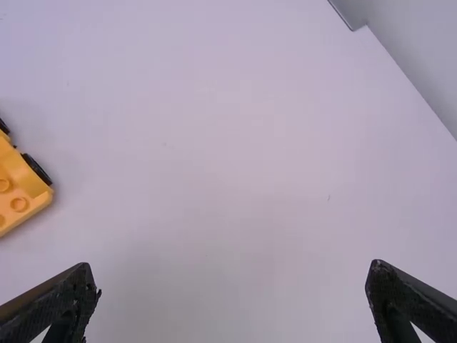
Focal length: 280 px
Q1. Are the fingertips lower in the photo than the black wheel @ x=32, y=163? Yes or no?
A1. Yes

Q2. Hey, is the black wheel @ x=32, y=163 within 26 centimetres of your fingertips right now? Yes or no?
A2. Yes

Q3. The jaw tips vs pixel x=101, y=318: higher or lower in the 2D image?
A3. Higher

